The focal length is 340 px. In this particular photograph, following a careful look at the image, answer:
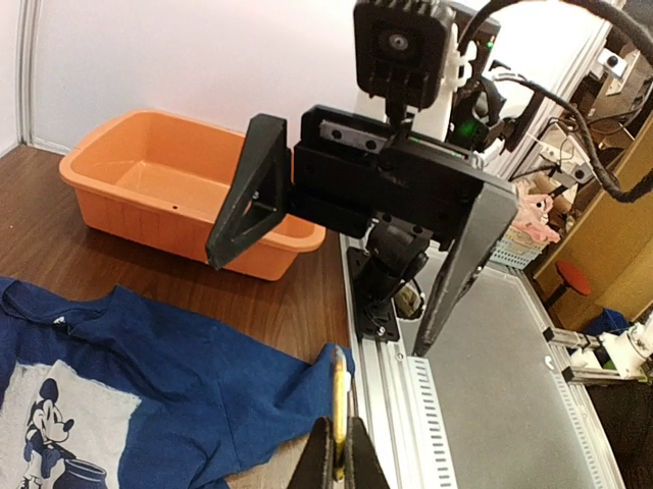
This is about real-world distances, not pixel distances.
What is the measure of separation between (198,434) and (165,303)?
18.3 centimetres

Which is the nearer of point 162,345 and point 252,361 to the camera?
point 162,345

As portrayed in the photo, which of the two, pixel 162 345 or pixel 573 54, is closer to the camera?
pixel 162 345

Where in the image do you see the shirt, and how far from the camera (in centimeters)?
(173, 377), 30.5 centimeters

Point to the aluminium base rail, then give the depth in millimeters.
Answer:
(428, 427), 402 millimeters

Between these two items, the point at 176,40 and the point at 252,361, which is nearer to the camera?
the point at 252,361

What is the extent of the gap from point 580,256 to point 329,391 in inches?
113.09

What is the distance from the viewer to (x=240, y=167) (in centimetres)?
15.1

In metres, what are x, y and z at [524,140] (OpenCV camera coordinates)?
(0.383, -0.232, 0.597)

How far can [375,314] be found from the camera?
0.510 meters

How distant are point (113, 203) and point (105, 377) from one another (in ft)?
0.701

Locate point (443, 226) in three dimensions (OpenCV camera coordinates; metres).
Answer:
(0.059, -0.015, 0.183)

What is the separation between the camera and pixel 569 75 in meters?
0.509

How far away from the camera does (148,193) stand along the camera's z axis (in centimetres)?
52.5

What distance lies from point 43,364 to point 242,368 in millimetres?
226

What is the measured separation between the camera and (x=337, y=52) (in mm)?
519

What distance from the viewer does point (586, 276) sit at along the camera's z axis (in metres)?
2.246

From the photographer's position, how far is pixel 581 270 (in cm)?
231.5

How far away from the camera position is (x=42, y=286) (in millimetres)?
320
